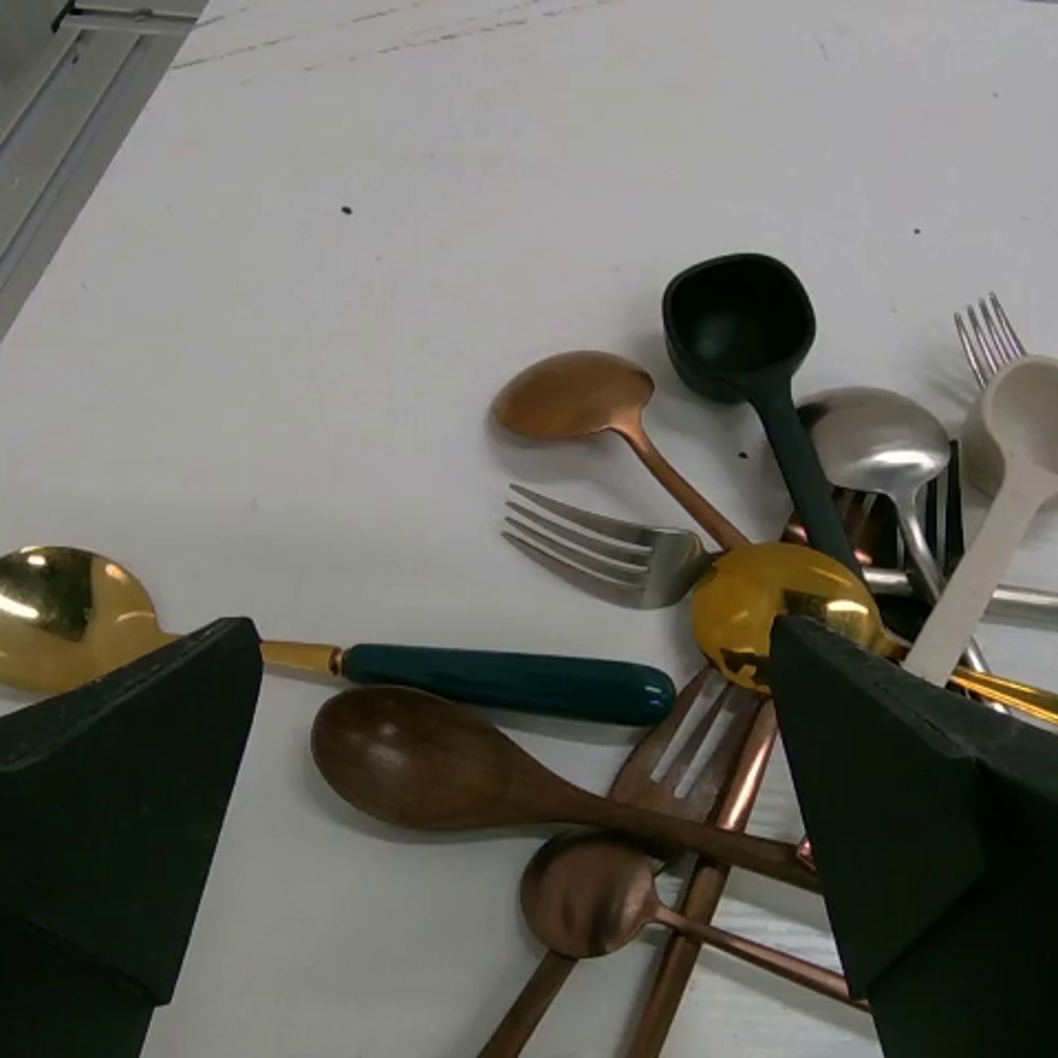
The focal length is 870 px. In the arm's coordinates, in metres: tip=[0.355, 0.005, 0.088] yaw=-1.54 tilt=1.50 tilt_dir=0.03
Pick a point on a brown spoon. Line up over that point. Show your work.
Brown spoon: at (417, 761)
Where the gripper would land: (508, 768)
Error right in the image ≈ -0.021 m
Error up in the image ≈ 0.001 m
Image right, in the arm's axes = (cos(yaw), sin(yaw)) = (cos(-1.54), sin(-1.54)) = (0.031, -1.000)
Image up, in the arm's axes = (-sin(yaw), cos(yaw)) = (1.000, 0.031)
Move = error right × image right + error up × image up = -0.021 × (0.031, -1.000) + 0.001 × (1.000, 0.031) = (0.000, 0.021) m
Target = tip + move = (0.355, 0.005) + (0.000, 0.021) = (0.355, 0.026) m
Distance to move = √(0.000² + 0.021²) = 0.021 m
Already lined up (within 0.02 m)? 0.021 ≥ 0.02, so no
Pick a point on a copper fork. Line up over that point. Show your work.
Copper fork: at (704, 739)
Where the gripper would land: (508, 768)
Error right in the image ≈ 0.048 m
Error up in the image ≈ 0.010 m
Image right, in the arm's axes = (cos(yaw), sin(yaw)) = (cos(-1.54), sin(-1.54)) = (0.031, -1.000)
Image up, in the arm's axes = (-sin(yaw), cos(yaw)) = (1.000, 0.031)
Move = error right × image right + error up × image up = 0.048 × (0.031, -1.000) + 0.010 × (1.000, 0.031) = (0.011, -0.048) m
Target = tip + move = (0.355, 0.005) + (0.011, -0.048) = (0.366, -0.043) m
Distance to move = √(0.011² + (-0.048)²) = 0.049 m
Already lined up (within 0.02 m)? 0.049 ≥ 0.02, so no
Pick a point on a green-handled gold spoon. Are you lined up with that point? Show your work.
Green-handled gold spoon: at (51, 613)
Where the gripper would land: (508, 768)
Error right in the image ≈ -0.117 m
Error up in the image ≈ 0.039 m
Image right, in the arm's axes = (cos(yaw), sin(yaw)) = (cos(-1.54), sin(-1.54)) = (0.031, -1.000)
Image up, in the arm's axes = (-sin(yaw), cos(yaw)) = (1.000, 0.031)
Move = error right × image right + error up × image up = -0.117 × (0.031, -1.000) + 0.039 × (1.000, 0.031) = (0.035, 0.118) m
Target = tip + move = (0.355, 0.005) + (0.035, 0.118) = (0.390, 0.123) m
Distance to move = √(0.035² + 0.118²) = 0.123 m
Lined up (within 0.02 m)? 0.123 ≥ 0.02, so no
